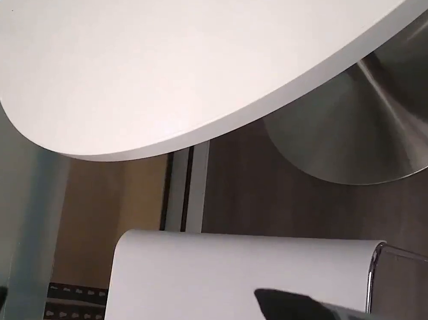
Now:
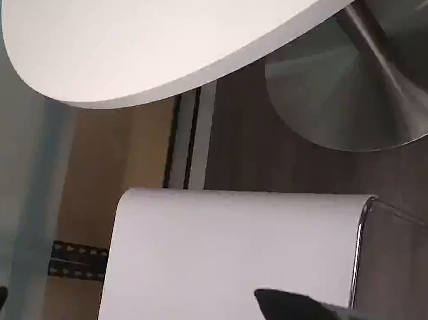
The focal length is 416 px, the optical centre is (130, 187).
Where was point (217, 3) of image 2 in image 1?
[216, 55]
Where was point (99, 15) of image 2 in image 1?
[92, 62]
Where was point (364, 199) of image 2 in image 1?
[373, 245]
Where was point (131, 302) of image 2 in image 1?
out of view
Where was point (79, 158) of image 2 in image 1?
[74, 195]
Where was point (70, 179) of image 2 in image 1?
[65, 217]
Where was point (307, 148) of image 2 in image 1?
[306, 181]
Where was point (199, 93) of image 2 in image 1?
hidden
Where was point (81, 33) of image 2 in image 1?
[74, 80]
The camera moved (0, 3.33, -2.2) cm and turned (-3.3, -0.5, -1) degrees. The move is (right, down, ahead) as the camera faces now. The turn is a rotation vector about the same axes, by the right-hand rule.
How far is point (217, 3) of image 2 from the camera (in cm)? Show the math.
Same point in image 1: (216, 55)
Lens distortion: too large to triangulate
Depth ~ 34.7 cm
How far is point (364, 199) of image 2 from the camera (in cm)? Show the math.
Same point in image 1: (373, 245)
Lens distortion: too large to triangulate
Depth ~ 51.7 cm
